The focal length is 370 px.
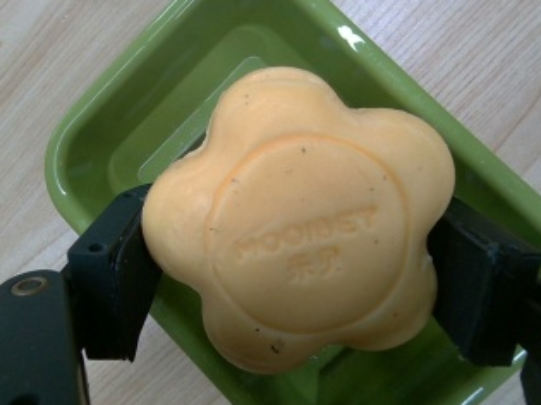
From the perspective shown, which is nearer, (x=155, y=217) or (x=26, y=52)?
(x=155, y=217)

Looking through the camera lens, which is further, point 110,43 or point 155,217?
point 110,43

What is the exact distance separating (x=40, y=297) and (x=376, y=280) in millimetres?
59

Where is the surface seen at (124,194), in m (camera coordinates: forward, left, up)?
(0.092, 0.037, 0.002)

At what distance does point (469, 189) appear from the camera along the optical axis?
97 mm

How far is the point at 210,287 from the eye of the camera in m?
0.065

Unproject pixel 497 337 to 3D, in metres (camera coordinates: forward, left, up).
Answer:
(0.072, -0.042, -0.025)

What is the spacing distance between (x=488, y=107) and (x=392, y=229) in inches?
3.47

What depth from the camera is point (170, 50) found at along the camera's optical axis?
10.1cm

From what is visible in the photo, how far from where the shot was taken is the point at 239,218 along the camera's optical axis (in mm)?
62

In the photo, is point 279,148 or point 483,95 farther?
point 483,95

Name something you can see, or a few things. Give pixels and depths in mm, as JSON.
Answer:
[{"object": "orange flower-shaped soap", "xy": [301, 222], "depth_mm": 63}, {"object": "green soap dish", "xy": [86, 127], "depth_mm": 98}]

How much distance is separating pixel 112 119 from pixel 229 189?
60 mm

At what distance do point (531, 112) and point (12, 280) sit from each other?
0.153 meters

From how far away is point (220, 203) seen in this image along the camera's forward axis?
0.203 ft

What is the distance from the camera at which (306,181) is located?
6.2 centimetres

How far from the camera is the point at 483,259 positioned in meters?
0.070

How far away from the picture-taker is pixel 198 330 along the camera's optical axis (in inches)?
3.73
